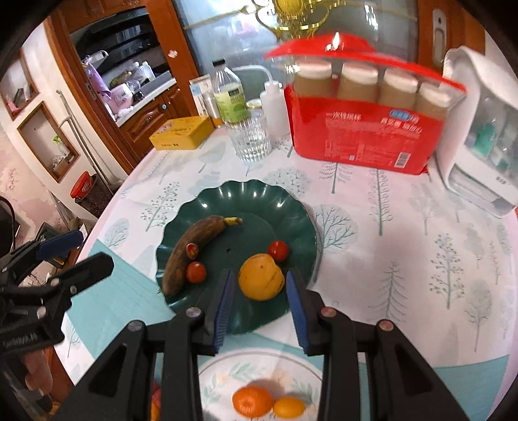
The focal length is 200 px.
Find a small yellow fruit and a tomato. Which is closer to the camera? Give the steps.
Small yellow fruit: pixel (261, 279), depth ~ 21.1 cm
Tomato: pixel (277, 249), depth ~ 25.4 cm
Compare the depths: 21.1 < 25.4
Closer: small yellow fruit
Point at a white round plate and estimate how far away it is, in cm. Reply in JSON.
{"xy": [277, 371], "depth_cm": 19.2}
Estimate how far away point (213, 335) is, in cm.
7.0
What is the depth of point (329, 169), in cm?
35.0
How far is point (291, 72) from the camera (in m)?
0.226
